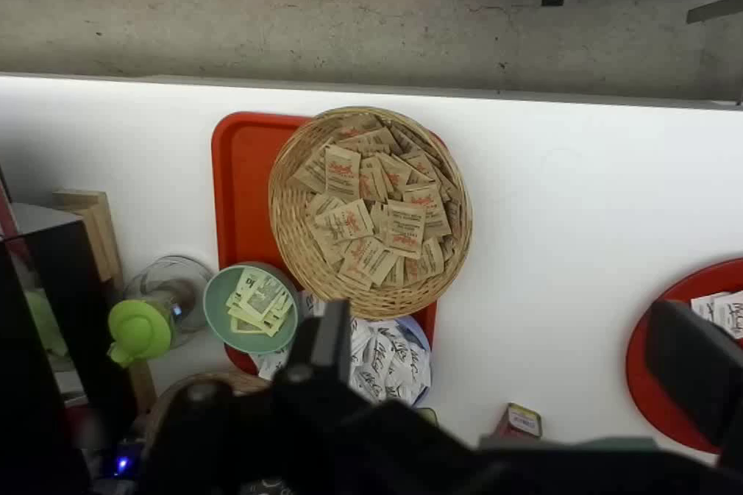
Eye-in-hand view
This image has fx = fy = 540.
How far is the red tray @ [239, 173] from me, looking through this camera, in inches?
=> 26.5 in
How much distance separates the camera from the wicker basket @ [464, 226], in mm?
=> 557 mm
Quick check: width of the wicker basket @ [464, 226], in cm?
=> 23.3 cm
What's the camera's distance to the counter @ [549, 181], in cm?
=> 60.2 cm
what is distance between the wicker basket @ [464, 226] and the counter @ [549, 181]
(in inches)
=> 4.8 in
